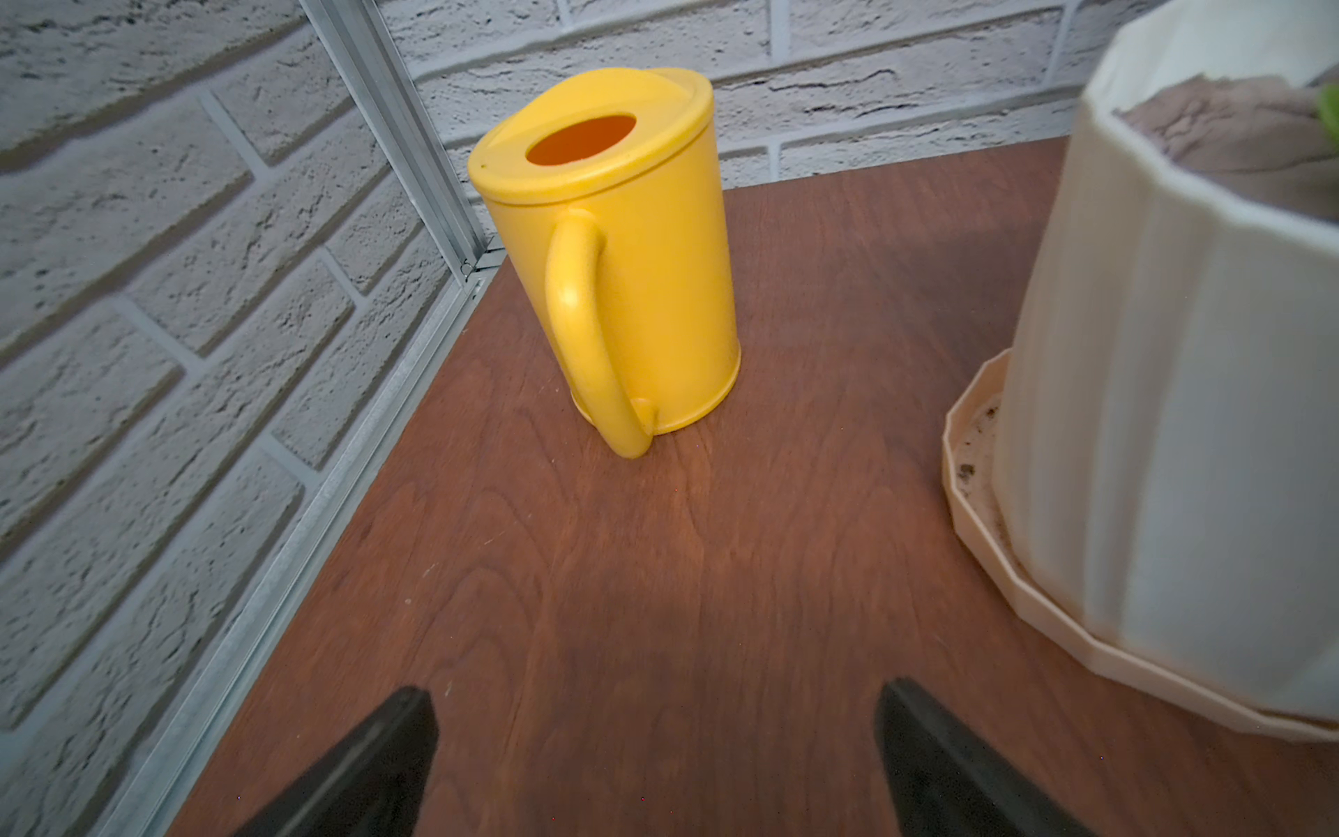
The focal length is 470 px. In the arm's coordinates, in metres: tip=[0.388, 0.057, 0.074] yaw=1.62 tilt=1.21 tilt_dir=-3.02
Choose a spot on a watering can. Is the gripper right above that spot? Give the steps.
Watering can: at (666, 276)
Where the gripper would land: (702, 765)
Error right in the image ≈ 0.005 m (as if seen from straight overhead; perspective puts the point's pixel left of the landing spot)
Error up in the image ≈ 0.134 m
Image right, in the arm's axes = (cos(yaw), sin(yaw)) = (cos(1.62), sin(1.62)) = (-0.049, 0.999)
Image up, in the arm's axes = (-sin(yaw), cos(yaw)) = (-0.999, -0.049)
Move = error right × image right + error up × image up = 0.005 × (-0.049, 0.999) + 0.134 × (-0.999, -0.049) = (-0.134, -0.002) m
New position = tip + move = (0.388, 0.057) + (-0.134, -0.002) = (0.254, 0.055) m
Length of the move = √((-0.134)² + (-0.002)²) = 0.134 m
Lined up (within 0.02 m)? 0.134 ≥ 0.02, so no
